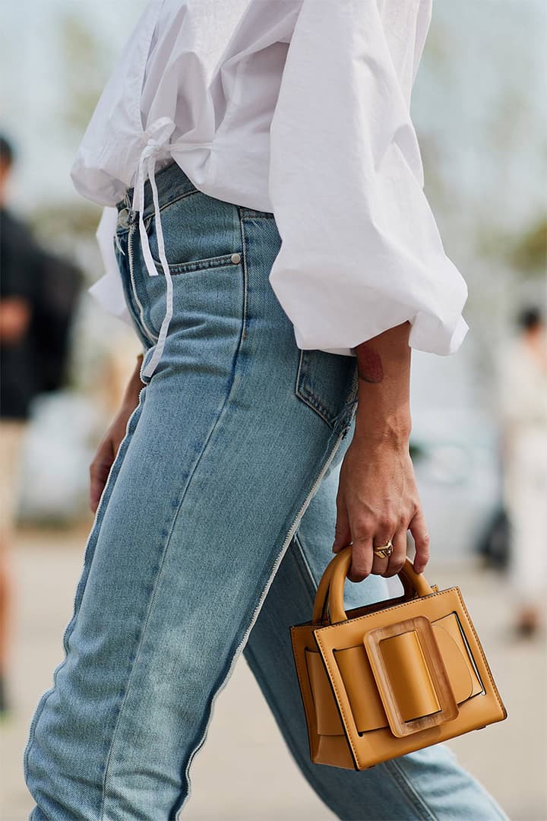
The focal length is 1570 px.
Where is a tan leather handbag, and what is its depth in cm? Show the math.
Pixel: (390, 671)
Opposite edges: (297, 671), (488, 671)
Apparent size = 488 - 297 = 191 px
Real size: about 18.0 cm
Distance = focal length * real size / apparent size = 1570 * 18.0 / 191 = 148.0 cm
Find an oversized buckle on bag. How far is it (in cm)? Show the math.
Pixel: (410, 676)
Opposite edges: (393, 624), (426, 728)
Apparent size = sqrt((426 - 393)^2 + (728 - 624)^2) = 109 px
Real size: about 10.2 cm
Distance = focal length * real size / apparent size = 1570 * 10.2 / 109 = 146.9 cm
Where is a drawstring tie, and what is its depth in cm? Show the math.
Pixel: (144, 171)
Opposite edges: (152, 124), (152, 372)
Apparent size = 372 - 124 = 248 px
Real size: about 23.4 cm
Distance = focal length * real size / apparent size = 1570 * 23.4 / 248 = 148.1 cm
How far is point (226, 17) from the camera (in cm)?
146.3
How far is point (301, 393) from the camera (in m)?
1.44
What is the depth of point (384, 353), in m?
1.45
